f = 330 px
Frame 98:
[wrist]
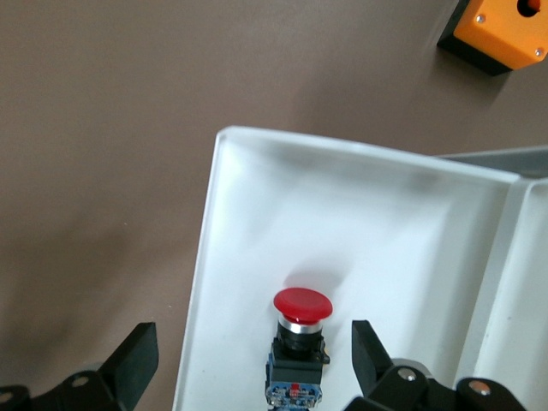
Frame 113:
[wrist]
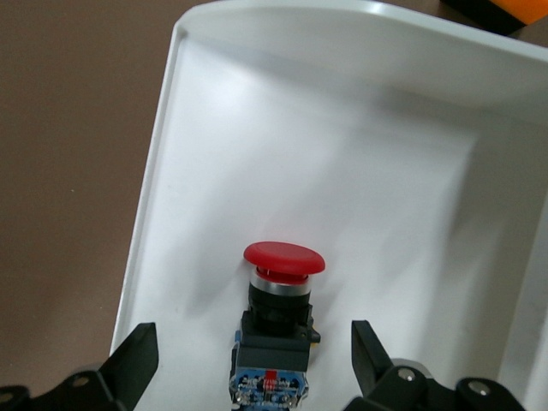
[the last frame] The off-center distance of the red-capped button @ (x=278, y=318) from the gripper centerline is 1.2 cm to the right.
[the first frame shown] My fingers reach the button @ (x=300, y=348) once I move 2.6 cm to the right, 3.1 cm down and 3.5 cm forward.
